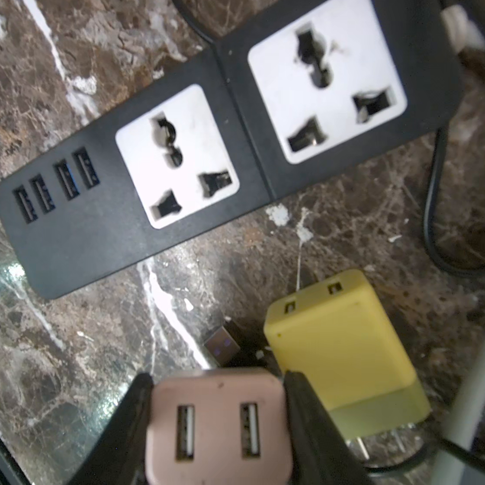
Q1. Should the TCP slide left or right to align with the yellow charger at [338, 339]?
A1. Right

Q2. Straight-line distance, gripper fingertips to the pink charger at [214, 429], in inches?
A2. 0.8 in

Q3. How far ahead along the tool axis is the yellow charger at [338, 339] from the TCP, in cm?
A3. 0.8 cm

